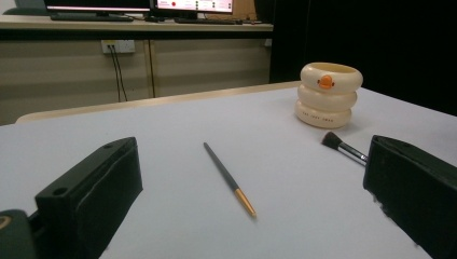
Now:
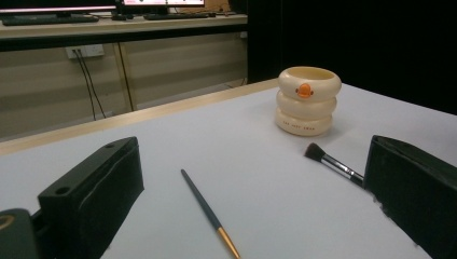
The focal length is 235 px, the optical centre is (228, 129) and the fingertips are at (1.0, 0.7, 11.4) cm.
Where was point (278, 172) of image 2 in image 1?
[295, 154]
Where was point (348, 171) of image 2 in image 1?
[364, 158]
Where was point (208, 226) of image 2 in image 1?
[226, 188]
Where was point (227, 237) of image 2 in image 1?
[244, 197]
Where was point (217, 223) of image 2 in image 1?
[235, 185]
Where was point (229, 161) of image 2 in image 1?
[248, 141]
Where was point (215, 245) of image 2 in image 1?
[231, 205]
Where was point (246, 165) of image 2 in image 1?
[264, 146]
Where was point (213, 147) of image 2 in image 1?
[234, 129]
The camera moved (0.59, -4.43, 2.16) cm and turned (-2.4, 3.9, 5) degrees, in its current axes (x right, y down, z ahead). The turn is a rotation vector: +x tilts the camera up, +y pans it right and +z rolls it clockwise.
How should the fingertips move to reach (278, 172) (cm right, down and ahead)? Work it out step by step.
In image 1: (295, 154)
Lens distortion: small
Without the rotation = (295, 154) rotated by (2.4, -3.9, -5) degrees = (279, 139)
Shift in y = 139 - 172 = -33 px
Pixels from centre = 139 - 129 = 10 px
Depth = (focal length · move down - pixels from centre · move ahead) / shift = (235 · (-4.43) - 10 · 2.16) / (-33) = (-1041.05 - 21.6) / (-33) = -1062.65 / (-33) = 32.2 cm
Right of the camera = (x - centre x) · depth / focal length = (278 - 228) · 32.2 / 235 = 6.9 cm
Down from the camera = (y - centre y) · depth / focal length = (172 - 129) · 32.2 / 235 = 5.9 cm
From the fingertips = (right, down, depth) - fingertips = (6.9, 5.9, 32.2) - (1.0, 0.7, 11.4) = (5.9, 5.2, 20.8) cm
Between the fingers? no
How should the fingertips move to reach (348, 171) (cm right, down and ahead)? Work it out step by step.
In image 1: (364, 158)
Lens distortion: small
Without the rotation = (364, 158) rotated by (2.4, -3.9, -5) degrees = (345, 136)
Shift in y = 136 - 171 = -35 px
Pixels from centre = 136 - 129 = 7 px
Depth = (focal length · move down - pixels from centre · move ahead) / shift = (235 · (-4.43) - 7 · 2.16) / (-35) = (-1041.05 - 15.12) / (-35) = -1056.17 / (-35) = 30.2 cm
Right of the camera = (x - centre x) · depth / focal length = (348 - 228) · 30.2 / 235 = 15.4 cm
Down from the camera = (y - centre y) · depth / focal length = (171 - 129) · 30.2 / 235 = 5.4 cm
From the fingertips = (right, down, depth) - fingertips = (15.4, 5.4, 30.2) - (1.0, 0.7, 11.4) = (14.4, 4.7, 18.8) cm
Between the fingers? no
